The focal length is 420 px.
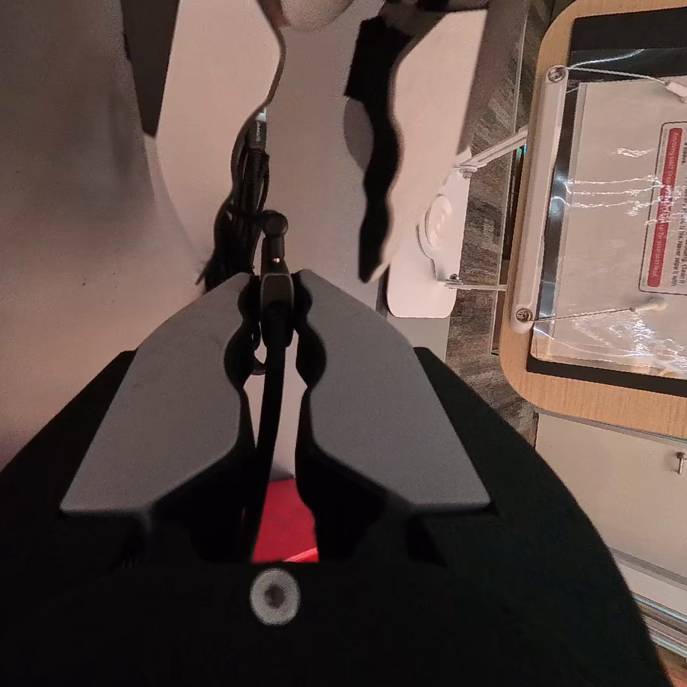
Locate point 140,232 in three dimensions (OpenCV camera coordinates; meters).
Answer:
(-0.124, -0.068, 0.233)

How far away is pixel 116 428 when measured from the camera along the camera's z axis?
0.240ft

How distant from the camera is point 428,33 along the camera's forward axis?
0.11m

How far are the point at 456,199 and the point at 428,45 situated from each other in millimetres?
450

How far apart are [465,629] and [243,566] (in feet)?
0.09

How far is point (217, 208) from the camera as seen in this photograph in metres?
0.12

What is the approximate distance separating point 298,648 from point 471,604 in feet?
0.07

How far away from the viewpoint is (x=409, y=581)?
0.185 feet

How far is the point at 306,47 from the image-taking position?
1.018 ft

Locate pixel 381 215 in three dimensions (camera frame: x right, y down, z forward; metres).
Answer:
(0.012, -0.045, 0.145)

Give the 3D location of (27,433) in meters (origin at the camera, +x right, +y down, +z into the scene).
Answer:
(-0.169, 0.047, 0.206)

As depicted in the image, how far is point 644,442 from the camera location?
3.58 meters

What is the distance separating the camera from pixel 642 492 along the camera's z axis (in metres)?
3.62

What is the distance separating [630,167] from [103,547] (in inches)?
16.40

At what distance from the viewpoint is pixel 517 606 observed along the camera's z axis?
0.06m

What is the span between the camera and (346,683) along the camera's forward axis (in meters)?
0.05

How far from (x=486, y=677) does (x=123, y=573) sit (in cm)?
4.2
